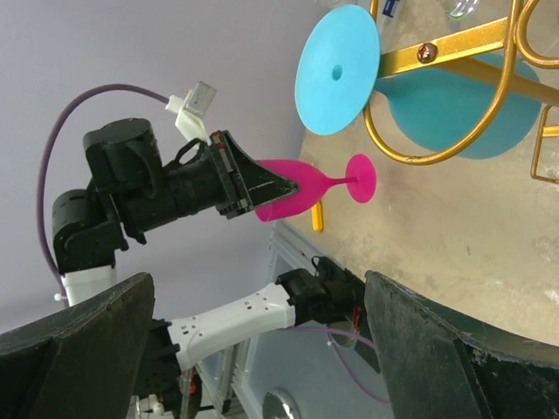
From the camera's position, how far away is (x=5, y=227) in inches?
25.64

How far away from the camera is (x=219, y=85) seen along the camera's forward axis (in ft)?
2.419

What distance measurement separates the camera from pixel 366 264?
2.223ft

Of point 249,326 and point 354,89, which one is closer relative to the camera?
point 354,89

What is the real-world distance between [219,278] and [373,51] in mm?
783

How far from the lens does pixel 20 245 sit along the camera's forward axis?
0.674 metres

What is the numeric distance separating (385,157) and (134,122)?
1.371 ft

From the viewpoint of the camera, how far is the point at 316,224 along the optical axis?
778mm

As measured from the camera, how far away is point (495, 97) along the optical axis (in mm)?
157

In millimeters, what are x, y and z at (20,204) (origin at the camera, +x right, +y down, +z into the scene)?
(-462, -9, 650)

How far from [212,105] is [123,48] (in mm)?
186

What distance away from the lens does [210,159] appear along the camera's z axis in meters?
0.428

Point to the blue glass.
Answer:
(444, 96)

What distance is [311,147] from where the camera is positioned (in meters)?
0.816

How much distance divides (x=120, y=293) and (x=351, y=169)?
0.500m

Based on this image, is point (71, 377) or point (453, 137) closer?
point (71, 377)

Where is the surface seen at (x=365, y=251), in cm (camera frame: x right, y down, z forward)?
(15.2, 7.5, 68.1)

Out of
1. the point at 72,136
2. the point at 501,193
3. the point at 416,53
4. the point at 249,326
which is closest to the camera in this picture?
the point at 416,53
